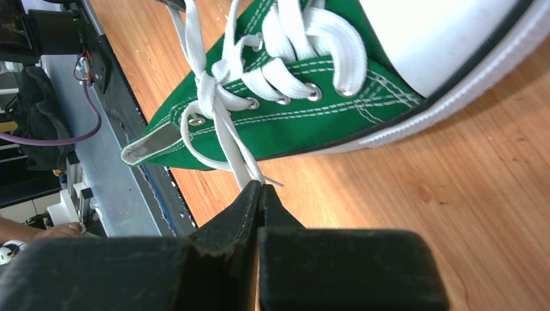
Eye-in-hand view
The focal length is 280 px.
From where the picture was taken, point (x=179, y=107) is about 0.178 m away.
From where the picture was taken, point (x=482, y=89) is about 0.095 m away.
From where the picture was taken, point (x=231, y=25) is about 0.136 m away.
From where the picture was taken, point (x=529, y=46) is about 0.081 m away.
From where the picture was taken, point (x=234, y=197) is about 0.265 m away.
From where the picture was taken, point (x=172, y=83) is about 0.295 m away.
